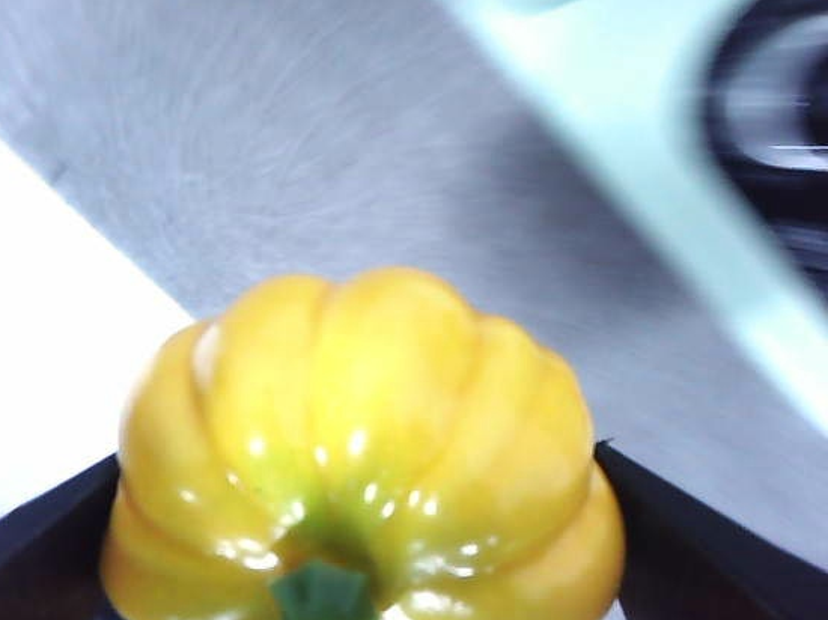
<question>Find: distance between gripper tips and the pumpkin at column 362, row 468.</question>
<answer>0.037 metres</answer>
